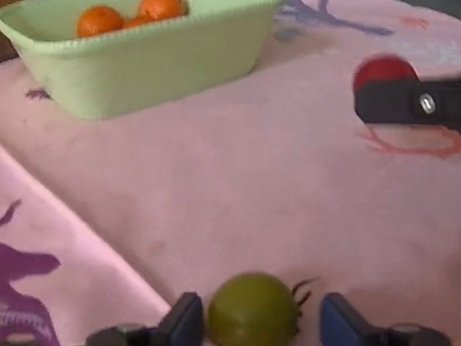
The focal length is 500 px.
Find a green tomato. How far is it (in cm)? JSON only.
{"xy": [253, 316], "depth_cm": 14.2}
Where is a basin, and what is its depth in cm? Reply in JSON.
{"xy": [158, 65], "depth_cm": 27.3}
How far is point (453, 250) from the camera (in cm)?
20.3
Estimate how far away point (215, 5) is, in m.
0.38
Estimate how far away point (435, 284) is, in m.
0.19
